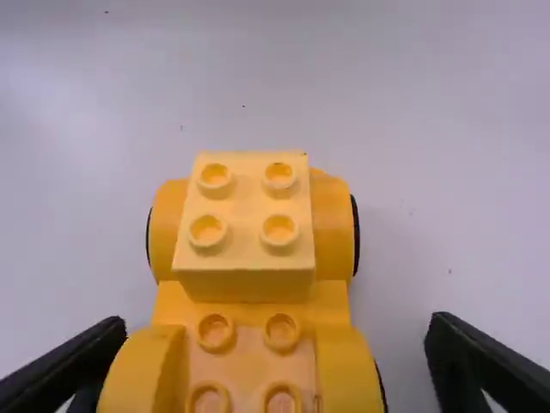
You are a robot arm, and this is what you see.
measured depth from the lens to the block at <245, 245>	75 mm
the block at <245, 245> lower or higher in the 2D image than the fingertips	higher
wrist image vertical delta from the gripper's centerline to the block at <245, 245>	33 mm up
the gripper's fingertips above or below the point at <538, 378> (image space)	above
